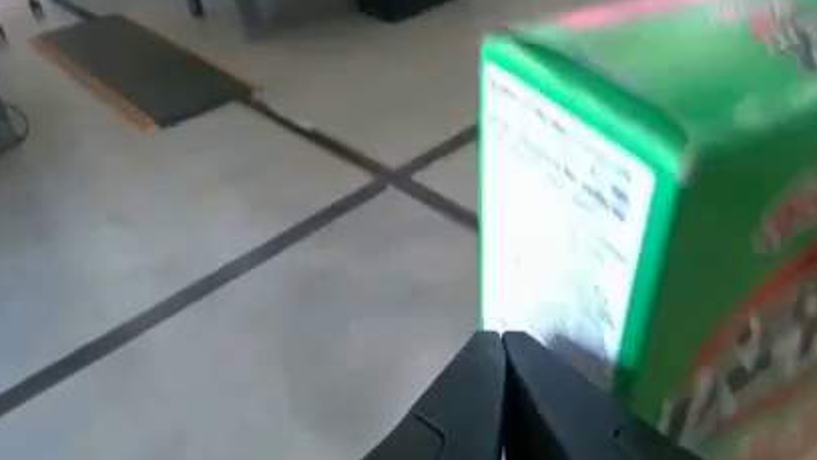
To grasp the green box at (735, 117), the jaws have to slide right.
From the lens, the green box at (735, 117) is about 3 inches away.
